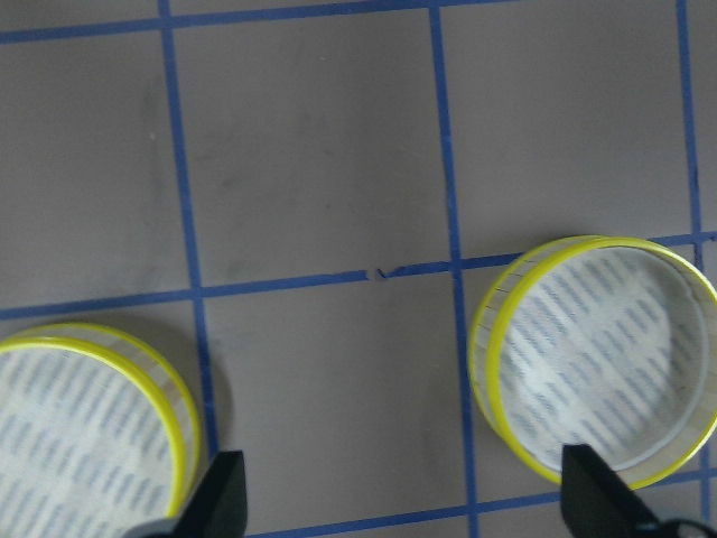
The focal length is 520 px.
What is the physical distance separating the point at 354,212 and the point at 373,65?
133 millimetres

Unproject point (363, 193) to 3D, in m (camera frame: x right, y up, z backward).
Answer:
(-0.002, 0.066, -0.474)

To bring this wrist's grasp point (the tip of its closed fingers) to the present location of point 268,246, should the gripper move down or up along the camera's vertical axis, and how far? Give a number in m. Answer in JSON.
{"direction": "up", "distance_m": 0.078}

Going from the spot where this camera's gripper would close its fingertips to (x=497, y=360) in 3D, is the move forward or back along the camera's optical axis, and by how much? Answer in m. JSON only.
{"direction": "forward", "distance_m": 0.274}

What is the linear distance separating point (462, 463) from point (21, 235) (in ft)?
1.488

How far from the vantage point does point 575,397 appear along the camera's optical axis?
48.5cm

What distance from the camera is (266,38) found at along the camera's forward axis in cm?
45.8

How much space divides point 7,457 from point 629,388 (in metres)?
0.537

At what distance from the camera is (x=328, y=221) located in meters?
0.473

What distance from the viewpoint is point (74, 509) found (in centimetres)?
39.9

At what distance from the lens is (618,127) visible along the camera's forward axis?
489 millimetres

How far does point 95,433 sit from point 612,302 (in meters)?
0.456

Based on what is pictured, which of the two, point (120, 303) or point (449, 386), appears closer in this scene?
point (120, 303)

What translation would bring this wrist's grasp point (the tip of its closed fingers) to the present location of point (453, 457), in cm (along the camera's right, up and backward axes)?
(7.4, -12.6, -34.0)

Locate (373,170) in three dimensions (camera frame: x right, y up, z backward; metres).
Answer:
(0.008, 0.086, -0.473)

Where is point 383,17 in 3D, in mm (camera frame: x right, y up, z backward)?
(17, 223, -464)

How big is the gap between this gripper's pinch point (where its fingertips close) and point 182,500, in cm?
31.5

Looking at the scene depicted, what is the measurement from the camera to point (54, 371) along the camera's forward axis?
0.404 metres

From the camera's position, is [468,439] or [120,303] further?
[468,439]

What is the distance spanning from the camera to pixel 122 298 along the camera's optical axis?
46.2 centimetres

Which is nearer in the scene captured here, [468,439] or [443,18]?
[443,18]

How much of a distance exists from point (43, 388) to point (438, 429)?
33.9 centimetres

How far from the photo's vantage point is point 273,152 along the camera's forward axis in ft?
1.526

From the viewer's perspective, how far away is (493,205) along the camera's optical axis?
1.591 feet

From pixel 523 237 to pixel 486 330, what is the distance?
0.324 feet
